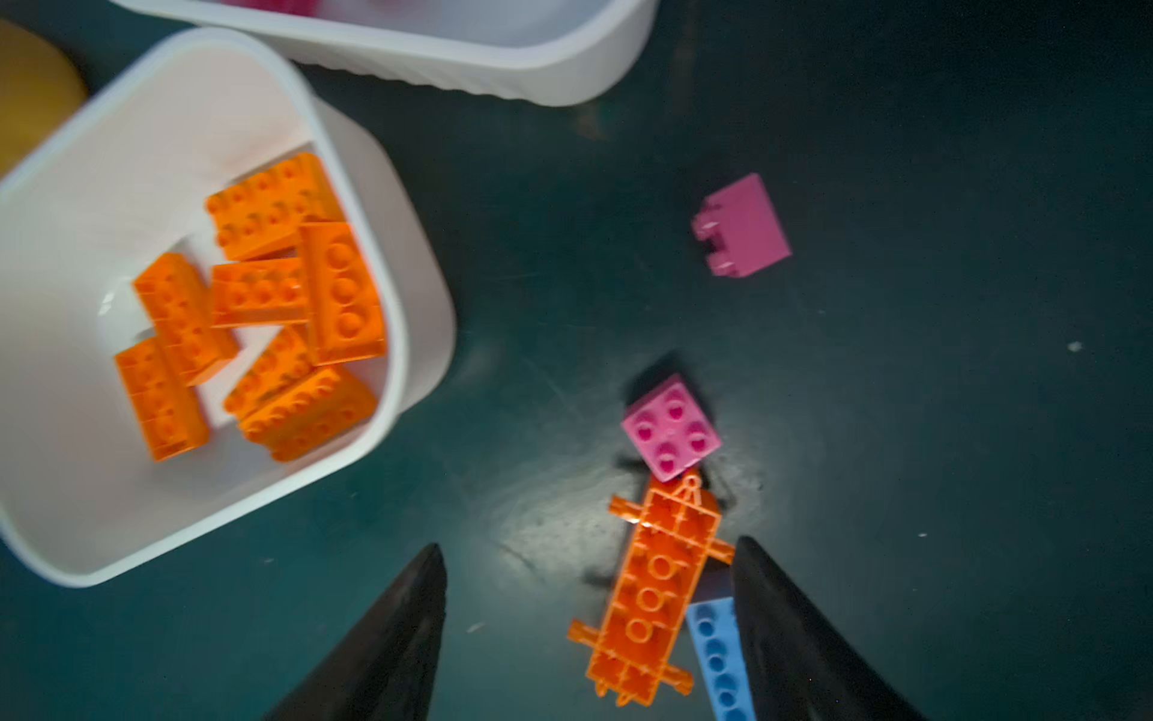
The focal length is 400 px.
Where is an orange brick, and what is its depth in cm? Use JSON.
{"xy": [202, 346], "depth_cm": 23.0}
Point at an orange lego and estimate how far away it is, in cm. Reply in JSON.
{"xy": [166, 407], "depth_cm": 23.6}
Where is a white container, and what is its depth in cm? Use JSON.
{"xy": [210, 109], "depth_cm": 17.9}
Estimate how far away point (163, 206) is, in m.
0.220
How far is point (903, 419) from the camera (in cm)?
17.8
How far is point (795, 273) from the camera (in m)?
0.180
